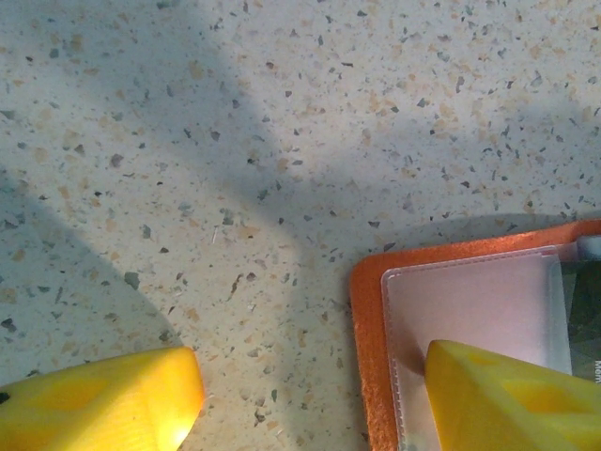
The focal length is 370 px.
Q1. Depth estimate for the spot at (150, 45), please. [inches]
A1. Approximately 3.5 in.

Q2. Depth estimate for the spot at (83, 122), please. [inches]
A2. Approximately 3.4 in.

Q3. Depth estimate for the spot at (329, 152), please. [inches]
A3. Approximately 3.9 in.

